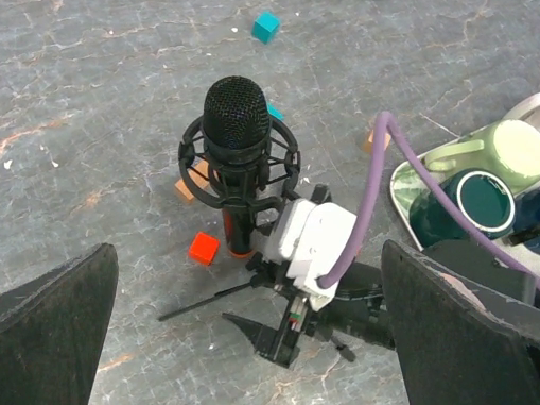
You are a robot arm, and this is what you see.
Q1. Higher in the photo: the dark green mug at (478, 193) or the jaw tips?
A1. The dark green mug at (478, 193).

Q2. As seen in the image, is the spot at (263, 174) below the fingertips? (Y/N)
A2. N.

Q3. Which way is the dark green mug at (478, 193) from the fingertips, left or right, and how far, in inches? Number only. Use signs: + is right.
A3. 9.7

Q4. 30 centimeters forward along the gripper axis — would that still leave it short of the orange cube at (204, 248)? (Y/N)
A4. N.

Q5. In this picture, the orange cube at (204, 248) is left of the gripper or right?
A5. left

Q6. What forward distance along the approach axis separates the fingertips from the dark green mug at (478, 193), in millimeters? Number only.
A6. 232

